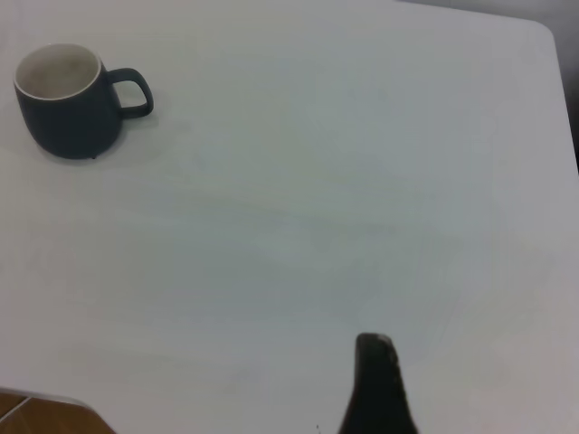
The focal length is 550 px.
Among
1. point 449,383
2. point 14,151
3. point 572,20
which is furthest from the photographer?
point 572,20

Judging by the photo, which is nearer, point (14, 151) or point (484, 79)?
point (14, 151)

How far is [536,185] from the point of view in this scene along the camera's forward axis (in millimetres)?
569

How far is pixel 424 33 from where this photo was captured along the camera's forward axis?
0.684 meters

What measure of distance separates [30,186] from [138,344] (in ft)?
0.667

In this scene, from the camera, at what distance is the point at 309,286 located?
1.644 ft

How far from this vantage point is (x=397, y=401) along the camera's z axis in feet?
0.318

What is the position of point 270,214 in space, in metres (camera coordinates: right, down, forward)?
(-0.013, -0.007, 0.539)

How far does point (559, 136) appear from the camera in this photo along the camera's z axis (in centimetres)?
60.4

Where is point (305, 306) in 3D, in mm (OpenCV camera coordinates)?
(19, 76, 490)

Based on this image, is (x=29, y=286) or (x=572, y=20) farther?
(x=572, y=20)

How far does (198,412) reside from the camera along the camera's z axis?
44.0cm

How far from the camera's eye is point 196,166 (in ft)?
1.855

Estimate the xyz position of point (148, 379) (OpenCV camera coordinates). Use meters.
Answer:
(-0.111, 0.129, 0.453)

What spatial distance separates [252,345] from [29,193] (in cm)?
26.8

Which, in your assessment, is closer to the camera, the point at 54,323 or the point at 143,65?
the point at 54,323

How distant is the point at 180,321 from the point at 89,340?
0.251 ft

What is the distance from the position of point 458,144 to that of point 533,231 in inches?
4.75

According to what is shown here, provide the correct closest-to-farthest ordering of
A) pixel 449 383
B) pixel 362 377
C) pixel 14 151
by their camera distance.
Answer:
pixel 362 377 < pixel 449 383 < pixel 14 151

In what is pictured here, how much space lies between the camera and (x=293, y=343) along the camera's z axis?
1.552 feet

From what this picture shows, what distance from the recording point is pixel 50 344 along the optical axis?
464mm

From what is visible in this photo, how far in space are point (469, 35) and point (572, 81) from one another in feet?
0.664

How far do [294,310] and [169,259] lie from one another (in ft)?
0.412
